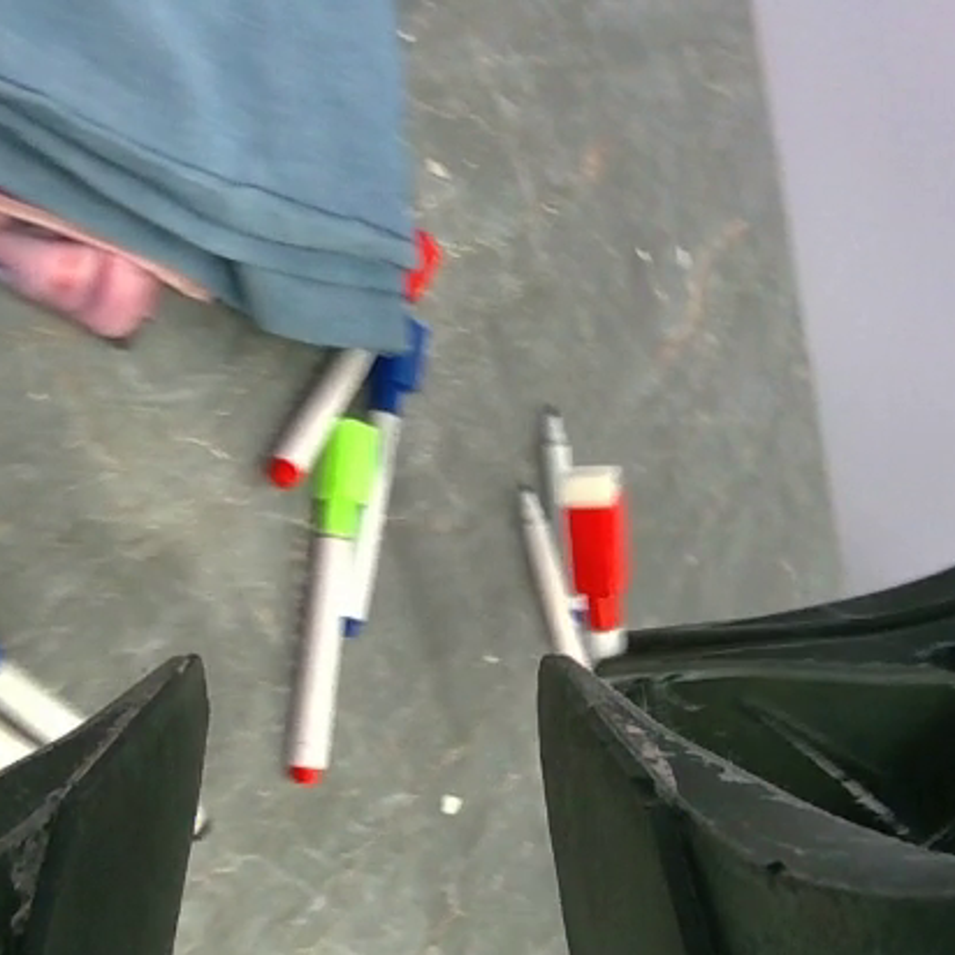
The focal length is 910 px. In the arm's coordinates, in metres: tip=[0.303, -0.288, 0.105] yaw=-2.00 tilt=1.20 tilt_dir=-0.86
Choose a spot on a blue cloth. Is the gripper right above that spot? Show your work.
Blue cloth: pixel (216, 137)
Where the gripper would land: (79, 675)
Gap right in the picture ≈ 0.004 m
Gap up in the picture ≈ 0.118 m
Picture right, in the arm's axes = (cos(yaw), sin(yaw)) = (cos(-2.00), sin(-2.00)) = (-0.416, -0.909)
Picture up, in the arm's axes = (-sin(yaw), cos(yaw)) = (0.909, -0.416)
Move = gap right × picture right + gap up × picture up = 0.004 × (-0.416, -0.909) + 0.118 × (0.909, -0.416) = (0.106, -0.053) m
New position = tip + move = (0.303, -0.288) + (0.106, -0.053) = (0.409, -0.341) m
Length of the move = √(0.106² + (-0.053)²) = 0.119 m
Lined up (within 0.02 m)? 0.119 ≥ 0.02, so no
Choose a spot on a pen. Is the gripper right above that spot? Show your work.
Pen: pixel (346, 474)
Where the gripper would land: (79, 675)
Gap right in the picture ≈ 0.076 m
Gap up in the picture ≈ 0.058 m
Picture right, in the arm's axes = (cos(yaw), sin(yaw)) = (cos(-2.00), sin(-2.00)) = (-0.416, -0.909)
Picture up, in the arm's axes = (-sin(yaw), cos(yaw)) = (0.909, -0.416)
Move = gap right × picture right + gap up × picture up = 0.076 × (-0.416, -0.909) + 0.058 × (0.909, -0.416) = (0.021, -0.093) m
New position = tip + move = (0.303, -0.288) + (0.021, -0.093) = (0.324, -0.381) m
Length of the move = √(0.021² + (-0.093)²) = 0.095 m
Lined up (within 0.02 m)? 0.095 ≥ 0.02, so no
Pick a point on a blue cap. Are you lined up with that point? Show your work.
Blue cap: pixel (397, 372)
Where the gripper would land: (79, 675)
Gap right in the picture ≈ 0.097 m
Gap up in the picture ≈ 0.094 m
Picture right, in the arm's axes = (cos(yaw), sin(yaw)) = (cos(-2.00), sin(-2.00)) = (-0.416, -0.909)
Picture up, in the arm's axes = (-sin(yaw), cos(yaw)) = (0.909, -0.416)
Move = gap right × picture right + gap up × picture up = 0.097 × (-0.416, -0.909) + 0.094 × (0.909, -0.416) = (0.045, -0.127) m
New position = tip + move = (0.303, -0.288) + (0.045, -0.127) = (0.348, -0.415) m
Length of the move = √(0.045² + (-0.127)²) = 0.135 m
Lined up (within 0.02 m)? 0.135 ≥ 0.02, so no
